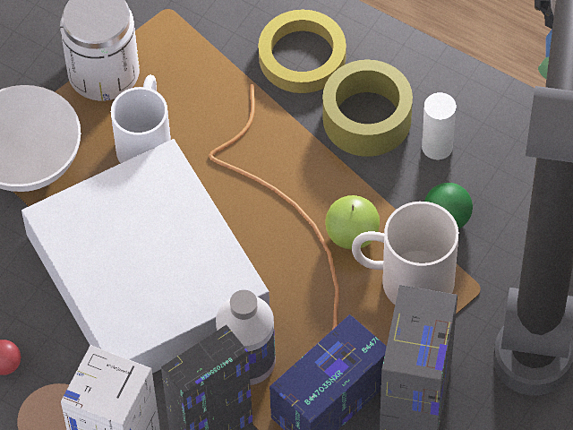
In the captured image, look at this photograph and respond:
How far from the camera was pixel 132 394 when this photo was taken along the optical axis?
8.437ft

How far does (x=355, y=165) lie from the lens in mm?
2954

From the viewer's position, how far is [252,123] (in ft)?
9.786

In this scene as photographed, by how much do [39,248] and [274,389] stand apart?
34.3 cm

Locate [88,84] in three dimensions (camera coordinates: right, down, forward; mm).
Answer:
(-236, -155, 2969)

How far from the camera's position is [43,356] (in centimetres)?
283.1

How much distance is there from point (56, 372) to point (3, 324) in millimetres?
89

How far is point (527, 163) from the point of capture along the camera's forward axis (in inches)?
116.18

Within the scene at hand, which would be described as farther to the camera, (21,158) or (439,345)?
(21,158)

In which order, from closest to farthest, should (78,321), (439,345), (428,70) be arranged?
(439,345), (78,321), (428,70)

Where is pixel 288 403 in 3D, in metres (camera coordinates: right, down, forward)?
(0.002, 0.205, 2.705)

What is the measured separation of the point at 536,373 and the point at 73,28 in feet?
2.201

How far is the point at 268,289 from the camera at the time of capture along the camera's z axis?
2.868 metres

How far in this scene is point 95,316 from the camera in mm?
2787

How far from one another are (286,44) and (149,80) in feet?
0.672

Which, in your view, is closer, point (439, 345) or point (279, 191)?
point (439, 345)

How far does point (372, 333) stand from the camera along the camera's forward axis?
9.009ft

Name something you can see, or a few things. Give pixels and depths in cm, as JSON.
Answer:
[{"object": "ball", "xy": [452, 202], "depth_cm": 286.2}]
